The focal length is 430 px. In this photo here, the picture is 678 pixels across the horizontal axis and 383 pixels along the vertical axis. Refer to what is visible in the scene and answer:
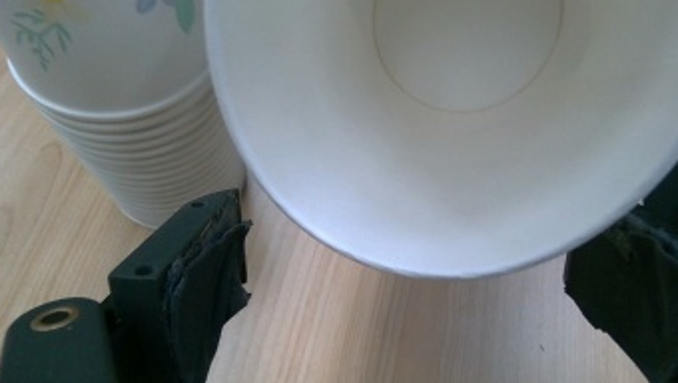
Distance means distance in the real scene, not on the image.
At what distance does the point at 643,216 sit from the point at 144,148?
0.527 feet

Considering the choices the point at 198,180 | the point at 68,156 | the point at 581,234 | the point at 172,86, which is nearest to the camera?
the point at 581,234

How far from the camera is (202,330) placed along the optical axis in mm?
78

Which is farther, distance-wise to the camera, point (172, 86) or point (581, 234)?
point (172, 86)

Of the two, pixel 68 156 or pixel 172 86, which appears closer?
pixel 172 86

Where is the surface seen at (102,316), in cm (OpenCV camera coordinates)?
(-3.6, 1.9, 6.6)

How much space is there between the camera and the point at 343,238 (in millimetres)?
79

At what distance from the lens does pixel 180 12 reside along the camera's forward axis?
0.142m

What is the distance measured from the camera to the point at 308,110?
0.091 meters

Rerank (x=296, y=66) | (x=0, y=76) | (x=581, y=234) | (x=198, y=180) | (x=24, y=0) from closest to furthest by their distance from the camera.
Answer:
(x=581, y=234)
(x=296, y=66)
(x=24, y=0)
(x=198, y=180)
(x=0, y=76)

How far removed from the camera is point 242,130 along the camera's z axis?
7.9 cm

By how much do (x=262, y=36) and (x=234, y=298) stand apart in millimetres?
53

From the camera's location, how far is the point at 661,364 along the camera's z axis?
2.73 inches

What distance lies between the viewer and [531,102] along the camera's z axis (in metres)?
0.095

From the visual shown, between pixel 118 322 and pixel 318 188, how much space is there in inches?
1.59

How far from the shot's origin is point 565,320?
0.224m

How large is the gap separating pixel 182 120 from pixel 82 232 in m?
0.106

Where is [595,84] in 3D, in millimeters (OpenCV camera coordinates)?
(51, -21, 83)

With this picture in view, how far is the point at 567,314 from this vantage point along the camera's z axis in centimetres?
22.6

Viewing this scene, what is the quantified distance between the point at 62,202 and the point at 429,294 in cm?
20.0

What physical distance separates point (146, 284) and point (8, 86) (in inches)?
10.74

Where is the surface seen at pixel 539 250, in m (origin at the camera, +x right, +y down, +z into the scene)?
(0.034, 0.010, 0.071)
